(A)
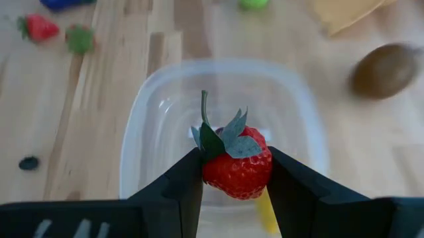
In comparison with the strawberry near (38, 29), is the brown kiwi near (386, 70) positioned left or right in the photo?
Right.

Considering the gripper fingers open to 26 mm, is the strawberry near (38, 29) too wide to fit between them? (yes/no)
Yes.

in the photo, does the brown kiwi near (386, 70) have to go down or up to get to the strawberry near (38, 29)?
Up.

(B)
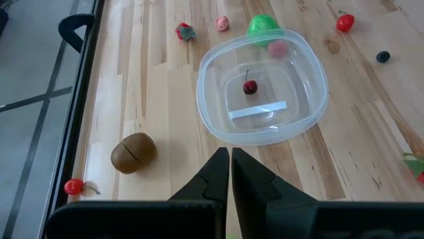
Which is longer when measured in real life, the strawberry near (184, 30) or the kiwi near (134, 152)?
The kiwi.

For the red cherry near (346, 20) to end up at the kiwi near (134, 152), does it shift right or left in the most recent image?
Left.

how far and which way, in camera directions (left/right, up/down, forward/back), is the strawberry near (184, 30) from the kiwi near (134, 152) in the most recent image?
53 mm right; 222 mm up; 123 mm forward.

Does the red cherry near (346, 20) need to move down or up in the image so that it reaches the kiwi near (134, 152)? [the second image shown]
Down.

